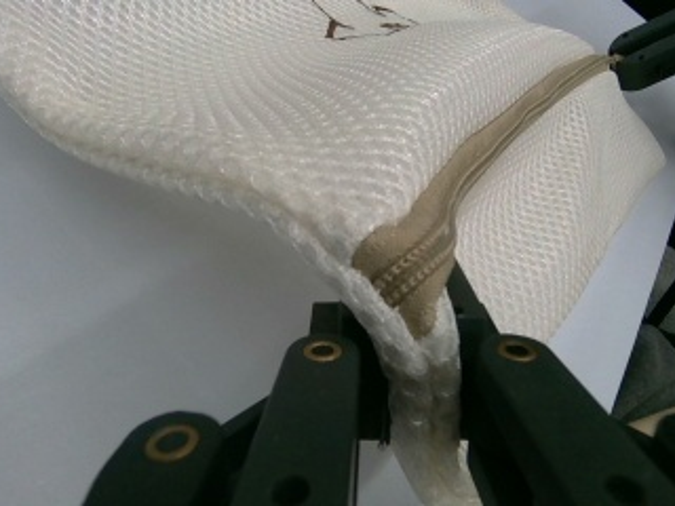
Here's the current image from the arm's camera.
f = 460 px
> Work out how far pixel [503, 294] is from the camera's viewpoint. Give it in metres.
Close to 0.132 m.
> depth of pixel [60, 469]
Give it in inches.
It's 3.7 in away.
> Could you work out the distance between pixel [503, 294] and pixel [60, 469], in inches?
Looks like 4.6 in.
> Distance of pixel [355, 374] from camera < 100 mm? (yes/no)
yes
